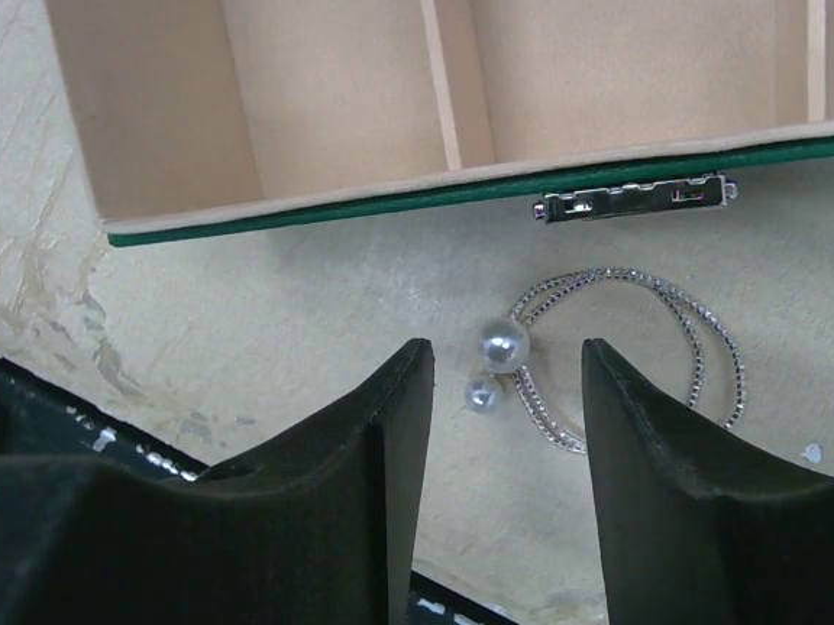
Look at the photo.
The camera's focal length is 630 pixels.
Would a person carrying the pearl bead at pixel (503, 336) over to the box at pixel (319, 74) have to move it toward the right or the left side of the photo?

left

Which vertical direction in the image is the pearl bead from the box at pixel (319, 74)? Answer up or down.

down

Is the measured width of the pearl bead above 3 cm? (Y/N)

N.

